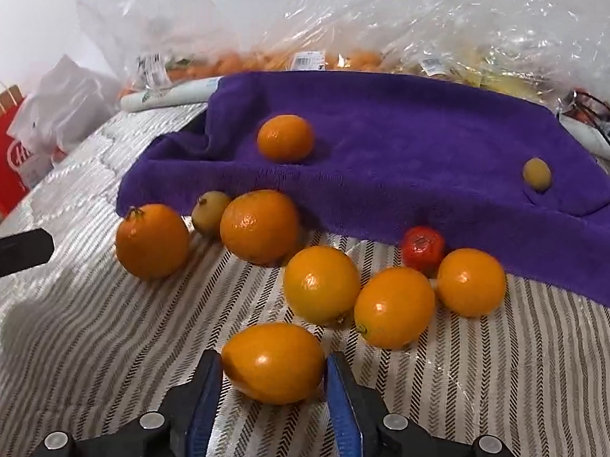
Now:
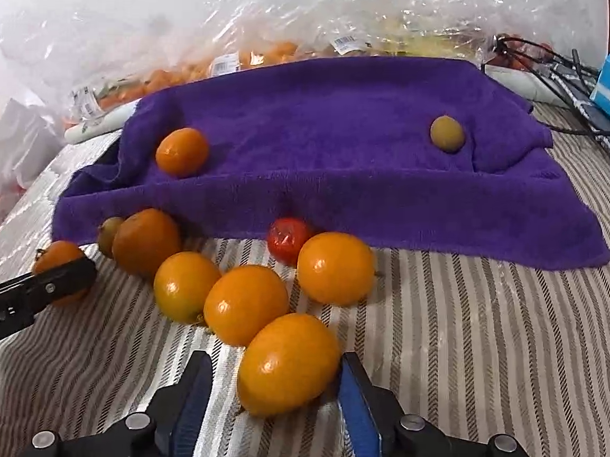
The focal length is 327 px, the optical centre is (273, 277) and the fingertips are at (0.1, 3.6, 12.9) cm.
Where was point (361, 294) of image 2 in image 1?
[492, 309]
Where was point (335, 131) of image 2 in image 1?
[435, 151]
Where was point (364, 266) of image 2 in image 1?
[500, 285]
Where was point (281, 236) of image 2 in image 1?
[420, 244]
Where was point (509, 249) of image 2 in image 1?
[583, 286]
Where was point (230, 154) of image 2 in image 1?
[333, 151]
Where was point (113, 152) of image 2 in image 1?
[198, 123]
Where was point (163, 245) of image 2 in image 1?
[283, 231]
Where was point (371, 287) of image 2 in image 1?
[499, 304]
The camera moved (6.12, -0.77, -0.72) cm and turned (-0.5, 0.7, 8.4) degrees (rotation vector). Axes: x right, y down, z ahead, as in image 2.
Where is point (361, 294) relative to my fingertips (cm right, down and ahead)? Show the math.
Same point in image 1: (492, 309)
Lens distortion: too large to triangulate
Depth by eye ≈ 13.1 cm
Right of the camera = (x - centre x) × depth / focal length = (361 - 273) × 13.1 / 327 = 3.5 cm
Down from the camera = (y - centre y) × depth / focal length = (294 - 277) × 13.1 / 327 = 0.7 cm
Offset = (right, down, depth) - fingertips = (3.5, 0.7, 13.1) - (0.1, 3.6, 12.9) = (3.4, -2.9, 0.2) cm
Between the fingers? no
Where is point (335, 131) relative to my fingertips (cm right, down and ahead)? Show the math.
Same point in image 1: (435, 151)
Lens distortion: too large to triangulate
Depth by eye ≈ 22.5 cm
Right of the camera ≈ 4.7 cm
Down from the camera ≈ -10.9 cm
Offset = (right, down, depth) - fingertips = (4.7, -10.9, 22.5) - (0.1, 3.6, 12.9) = (4.6, -14.5, 9.6) cm
Between the fingers? no
